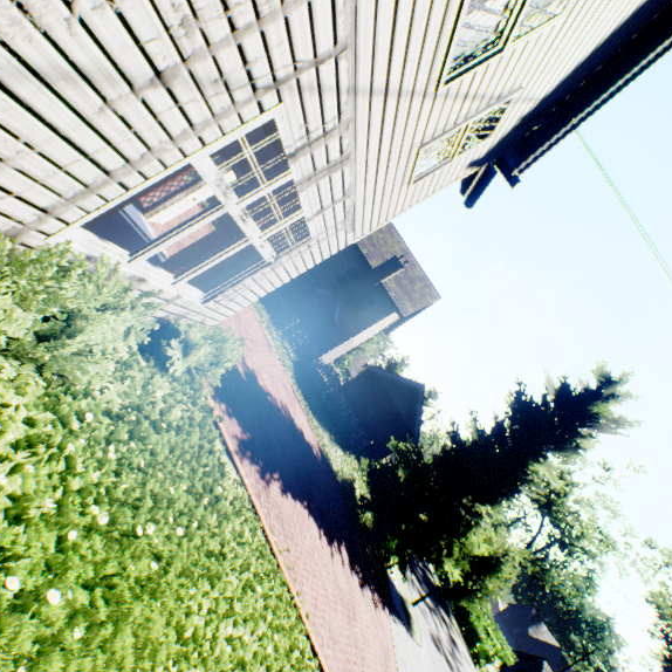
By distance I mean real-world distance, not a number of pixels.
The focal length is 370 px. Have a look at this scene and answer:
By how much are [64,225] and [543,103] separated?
669cm

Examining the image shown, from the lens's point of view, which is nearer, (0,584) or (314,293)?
(0,584)

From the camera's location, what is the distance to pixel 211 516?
451cm

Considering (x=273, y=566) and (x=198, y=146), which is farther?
(x=273, y=566)

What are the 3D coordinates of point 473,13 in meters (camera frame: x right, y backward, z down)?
(1.28, -3.40, -3.01)

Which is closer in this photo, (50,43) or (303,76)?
(50,43)

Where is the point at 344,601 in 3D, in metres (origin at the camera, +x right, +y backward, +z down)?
(0.24, -10.14, 7.03)

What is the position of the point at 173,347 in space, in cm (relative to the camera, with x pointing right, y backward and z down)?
(-224, -521, 15)

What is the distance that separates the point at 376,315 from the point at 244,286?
19.2 meters

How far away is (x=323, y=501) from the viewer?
42.3 feet

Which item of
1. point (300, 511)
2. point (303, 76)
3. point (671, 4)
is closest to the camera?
point (303, 76)

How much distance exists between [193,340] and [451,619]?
123 ft

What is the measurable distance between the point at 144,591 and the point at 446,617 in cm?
3585

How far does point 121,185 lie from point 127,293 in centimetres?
97

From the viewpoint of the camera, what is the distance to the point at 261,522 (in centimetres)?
699

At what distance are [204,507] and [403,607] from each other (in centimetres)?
1778

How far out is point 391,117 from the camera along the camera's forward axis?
382 centimetres

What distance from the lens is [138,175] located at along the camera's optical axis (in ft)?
8.93

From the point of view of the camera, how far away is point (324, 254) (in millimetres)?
6580

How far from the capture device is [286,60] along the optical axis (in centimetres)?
251

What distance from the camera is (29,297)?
7.97 feet

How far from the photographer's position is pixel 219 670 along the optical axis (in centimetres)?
417

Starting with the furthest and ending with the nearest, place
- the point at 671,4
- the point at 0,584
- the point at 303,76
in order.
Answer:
the point at 671,4, the point at 303,76, the point at 0,584
